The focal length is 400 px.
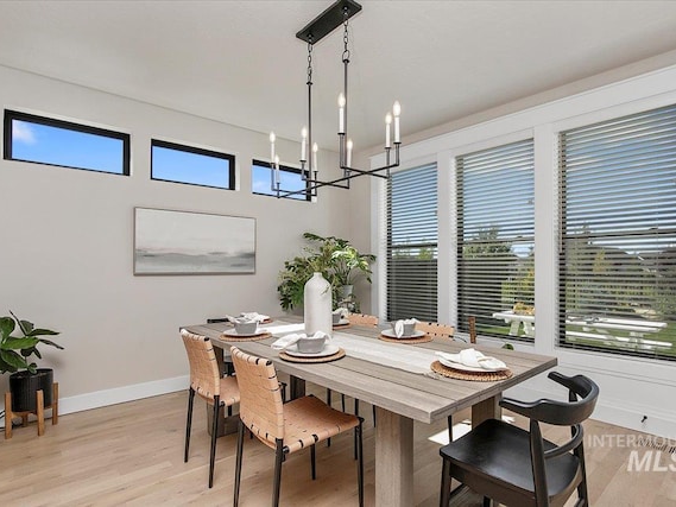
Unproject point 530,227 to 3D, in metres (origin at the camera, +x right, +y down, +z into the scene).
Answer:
(1.81, -0.25, 3.65)

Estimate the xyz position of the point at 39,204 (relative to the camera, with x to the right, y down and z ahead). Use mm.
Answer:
(-2496, -409, 3430)

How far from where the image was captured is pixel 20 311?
3.35 m

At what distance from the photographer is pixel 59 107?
3.52 metres

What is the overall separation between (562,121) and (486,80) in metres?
0.78

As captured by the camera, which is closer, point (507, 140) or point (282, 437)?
point (282, 437)

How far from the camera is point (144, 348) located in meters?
3.93

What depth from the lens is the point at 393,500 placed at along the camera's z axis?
5.37ft

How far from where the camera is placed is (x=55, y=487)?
2349 millimetres

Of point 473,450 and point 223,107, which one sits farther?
point 223,107

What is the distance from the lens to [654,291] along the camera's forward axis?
2.92 m

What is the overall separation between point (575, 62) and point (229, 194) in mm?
3496

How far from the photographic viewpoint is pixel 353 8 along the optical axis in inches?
94.0

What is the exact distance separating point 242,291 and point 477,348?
296cm

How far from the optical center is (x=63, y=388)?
138 inches

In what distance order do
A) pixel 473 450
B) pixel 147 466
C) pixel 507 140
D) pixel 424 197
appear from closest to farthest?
pixel 473 450
pixel 147 466
pixel 507 140
pixel 424 197

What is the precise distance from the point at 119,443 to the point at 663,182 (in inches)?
176

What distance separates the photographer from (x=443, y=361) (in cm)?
178

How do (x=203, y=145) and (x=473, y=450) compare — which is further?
(x=203, y=145)

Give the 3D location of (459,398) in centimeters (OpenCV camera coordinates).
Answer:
(44, 52, 141)

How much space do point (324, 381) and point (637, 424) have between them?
9.04ft

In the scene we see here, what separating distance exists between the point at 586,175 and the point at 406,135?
7.10ft

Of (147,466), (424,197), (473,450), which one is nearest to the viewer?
(473,450)
